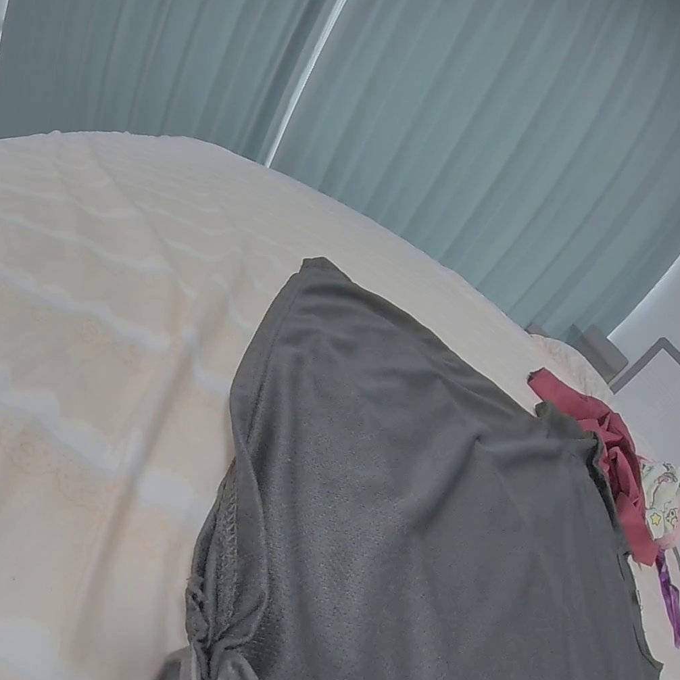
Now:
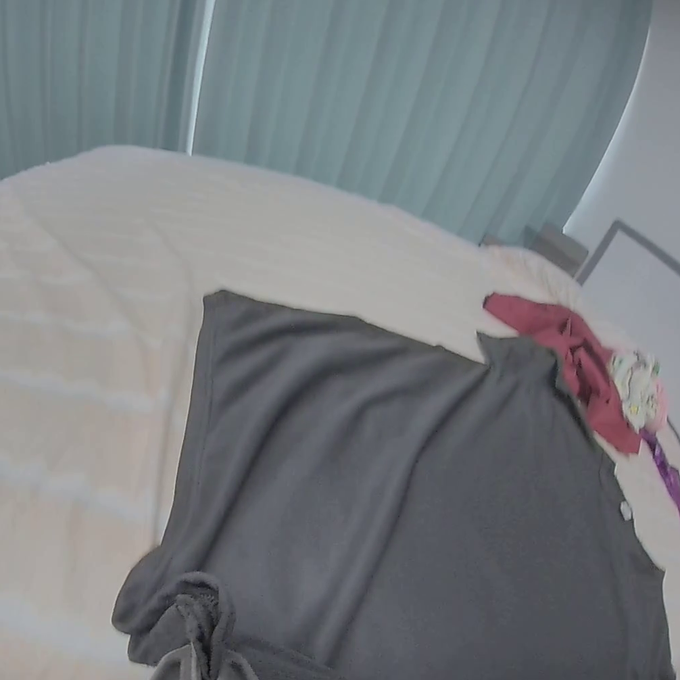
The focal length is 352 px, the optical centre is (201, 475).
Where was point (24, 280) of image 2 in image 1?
[66, 204]
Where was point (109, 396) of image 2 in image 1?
[119, 323]
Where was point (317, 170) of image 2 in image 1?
[385, 217]
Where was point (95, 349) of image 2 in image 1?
[120, 277]
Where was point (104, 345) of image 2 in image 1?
[131, 276]
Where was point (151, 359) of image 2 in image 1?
[182, 303]
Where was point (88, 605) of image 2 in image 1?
out of view
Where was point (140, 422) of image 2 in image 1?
[149, 359]
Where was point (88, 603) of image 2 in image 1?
out of view
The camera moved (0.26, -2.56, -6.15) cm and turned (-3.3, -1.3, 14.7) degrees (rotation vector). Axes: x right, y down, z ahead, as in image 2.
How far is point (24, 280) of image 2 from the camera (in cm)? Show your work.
Match in image 1: (66, 204)
Lens distortion: too large to triangulate
Depth ≈ 32.4 cm
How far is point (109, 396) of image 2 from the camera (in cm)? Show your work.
Match in image 1: (119, 323)
Lens distortion: too large to triangulate
Depth ≈ 24.4 cm
